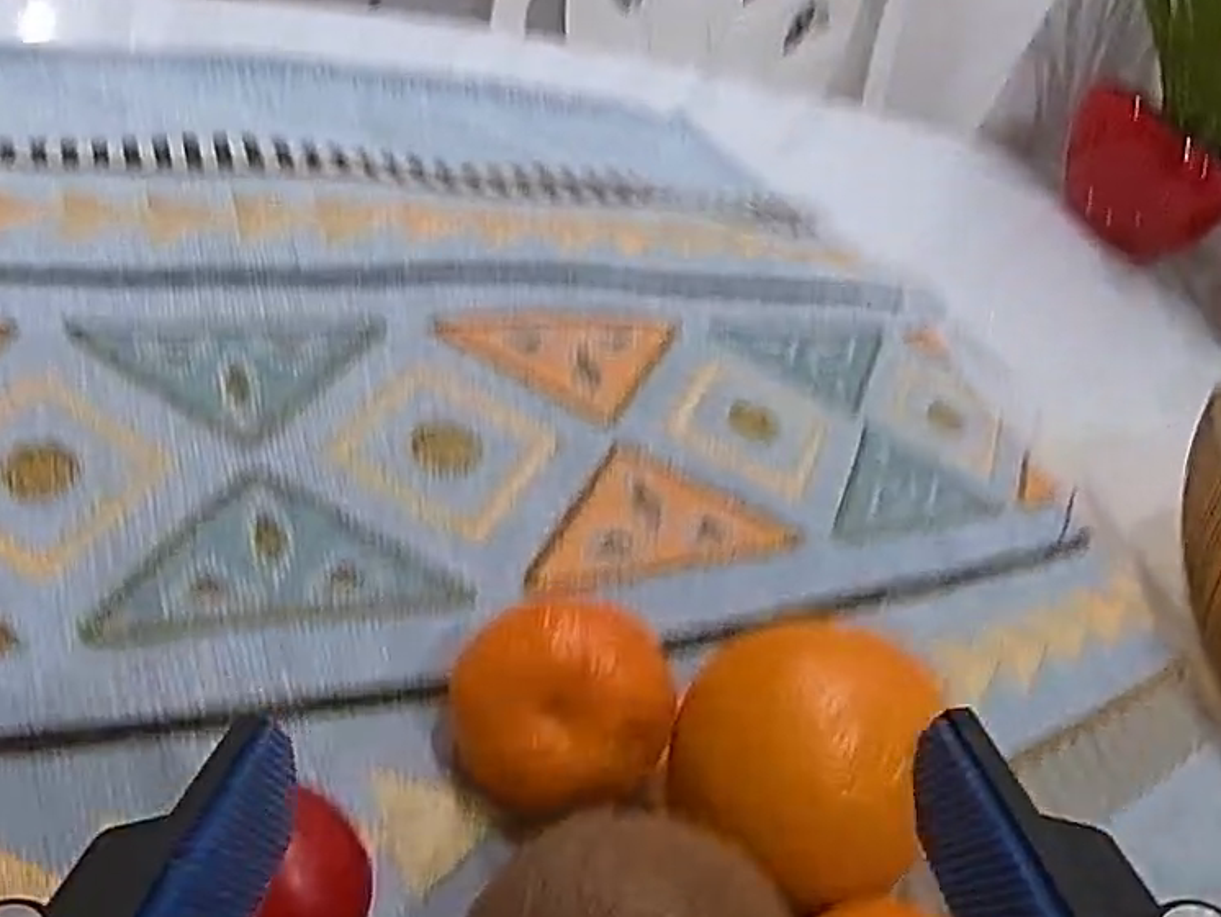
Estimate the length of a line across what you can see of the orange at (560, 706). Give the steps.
Actual span: about 4.2 cm
Edge pixels: (449, 723), (676, 690)
Span in pixels = sqrt((676 - 449)^2 + (723 - 690)^2) = 229 px
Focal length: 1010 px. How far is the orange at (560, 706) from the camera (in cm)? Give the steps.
Distance from the camera = focal length * actual span / span in pixels = 1010 * 4.2 / 229 = 18.5 cm
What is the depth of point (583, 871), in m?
0.139
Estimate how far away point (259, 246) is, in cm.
27.2
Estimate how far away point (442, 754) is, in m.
0.191
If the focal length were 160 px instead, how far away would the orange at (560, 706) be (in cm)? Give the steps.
Distance from the camera = focal length * actual span / span in pixels = 160 * 4.2 / 229 = 2.9 cm
